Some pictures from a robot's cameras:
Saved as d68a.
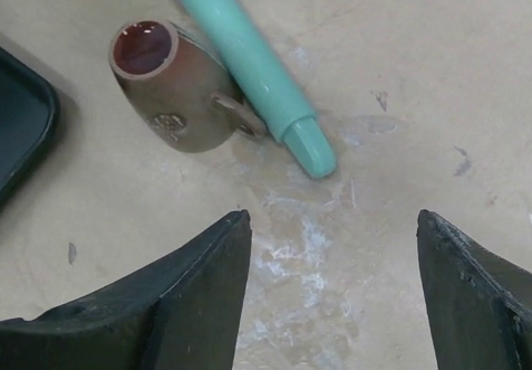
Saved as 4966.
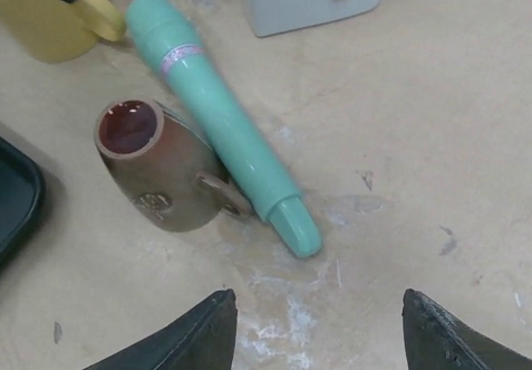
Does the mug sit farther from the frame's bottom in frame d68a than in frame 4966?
yes
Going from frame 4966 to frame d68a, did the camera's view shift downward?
yes
